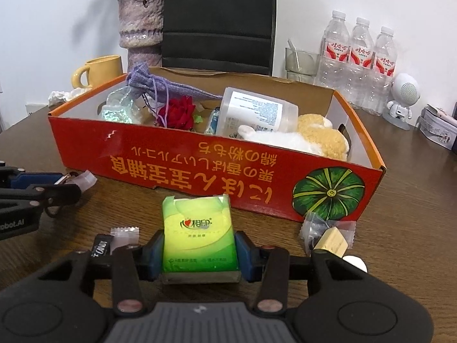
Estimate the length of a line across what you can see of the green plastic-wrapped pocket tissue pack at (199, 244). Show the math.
Real span ≈ 5.4 cm
Edge pixels: (198, 197), (200, 283)
Span in pixels = √((200 − 198)² + (283 − 197)²) = 86 px
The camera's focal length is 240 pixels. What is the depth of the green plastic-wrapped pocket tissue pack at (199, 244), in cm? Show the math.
Distance = focal length × real span / span in pixels = 240 × 5.4 / 86 = 15.1 cm
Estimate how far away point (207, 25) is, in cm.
44.4
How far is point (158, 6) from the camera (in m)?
0.474
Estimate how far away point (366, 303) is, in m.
0.048
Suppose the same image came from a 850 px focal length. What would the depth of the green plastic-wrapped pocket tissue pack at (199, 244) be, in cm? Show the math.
Distance = focal length × real span / span in pixels = 850 × 5.4 / 86 = 53.4 cm
